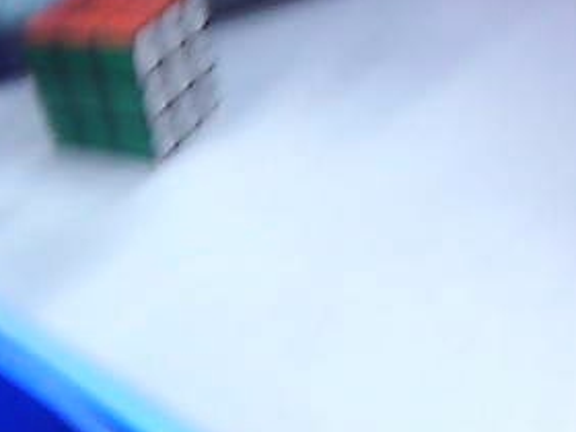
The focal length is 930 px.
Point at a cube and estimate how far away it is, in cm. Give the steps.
Position in the image: (118, 50)
Edges: (33, 66), (212, 66)
Size in pixels = 212 - 33 = 179 px
Real size ~ 7.7 cm
Depth = focal length * real size / size in pixels = 930 * 7.7 / 179 = 40.0 cm
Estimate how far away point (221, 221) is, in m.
0.359
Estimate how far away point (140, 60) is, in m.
0.370
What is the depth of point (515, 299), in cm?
30.1
